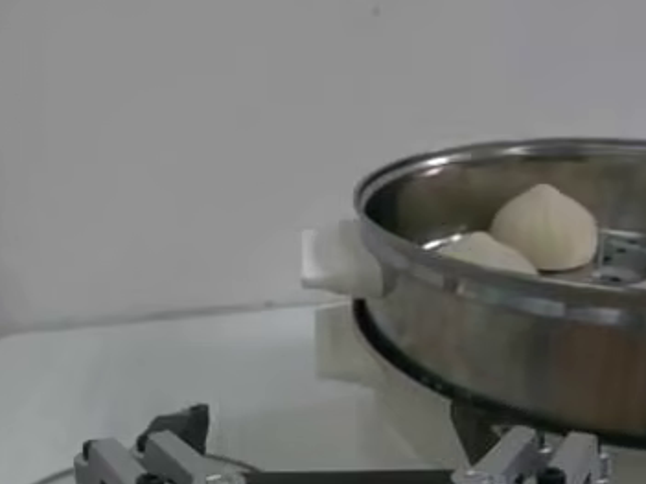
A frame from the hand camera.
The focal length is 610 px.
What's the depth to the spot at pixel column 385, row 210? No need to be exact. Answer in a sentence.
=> The camera sees the spot at pixel column 385, row 210 at a depth of 16 inches.
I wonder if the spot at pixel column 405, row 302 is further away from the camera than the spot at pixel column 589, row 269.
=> No.
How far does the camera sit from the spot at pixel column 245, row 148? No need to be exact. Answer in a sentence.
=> The estimated depth of the spot at pixel column 245, row 148 from the camera is 26 inches.
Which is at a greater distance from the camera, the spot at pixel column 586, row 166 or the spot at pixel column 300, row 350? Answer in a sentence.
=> Seen from the camera, of the spot at pixel column 586, row 166 and the spot at pixel column 300, row 350 the further one is the spot at pixel column 300, row 350.
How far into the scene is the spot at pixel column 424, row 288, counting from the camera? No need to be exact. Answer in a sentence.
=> The estimated depth of the spot at pixel column 424, row 288 from the camera is 12 inches.
